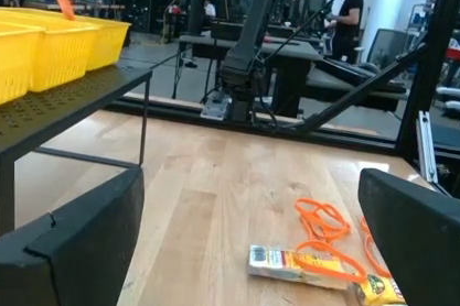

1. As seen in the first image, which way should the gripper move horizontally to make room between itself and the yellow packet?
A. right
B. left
B
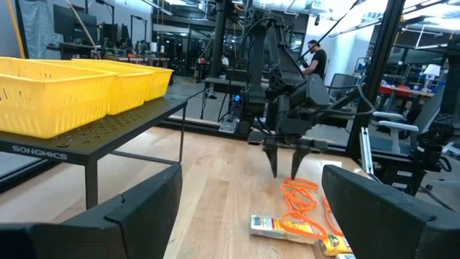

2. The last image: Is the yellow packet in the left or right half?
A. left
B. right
B
